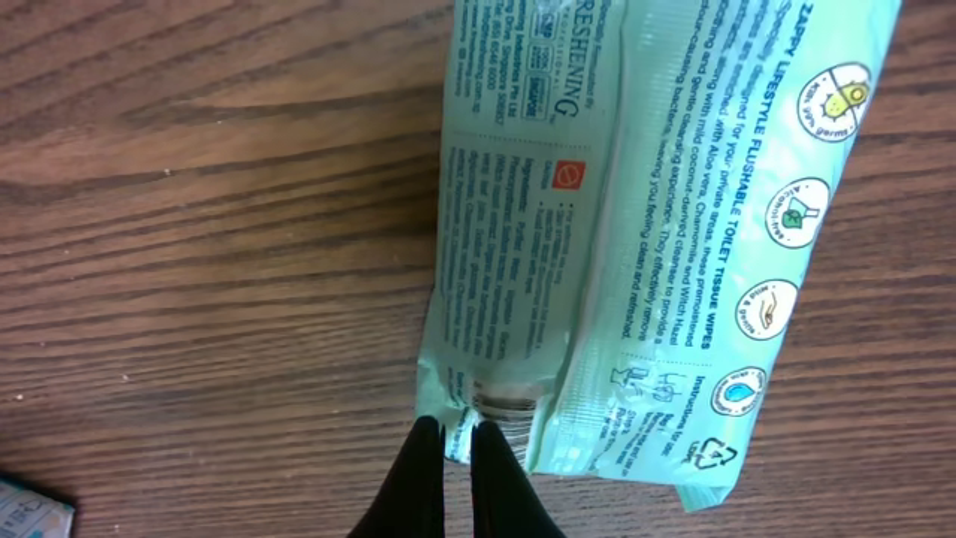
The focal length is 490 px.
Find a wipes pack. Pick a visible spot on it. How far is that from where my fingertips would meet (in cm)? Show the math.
Where the fingertips would meet: pixel (472, 444), depth ≈ 9.5 cm
Wipes pack: pixel (657, 224), depth ≈ 8.0 cm
Forward = object depth - fingertip depth = 8.0 - 9.5 = -1.5 cm
Right of the fingertips ≈ 3.1 cm
Down from the fingertips ≈ -4.2 cm
Distance = √(forward² + right² + down²) = √((-1.5)² + 3.1² + (-4.2)²) = 5.4 cm
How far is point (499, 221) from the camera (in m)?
0.083
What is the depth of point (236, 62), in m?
0.110
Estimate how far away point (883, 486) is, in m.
0.129
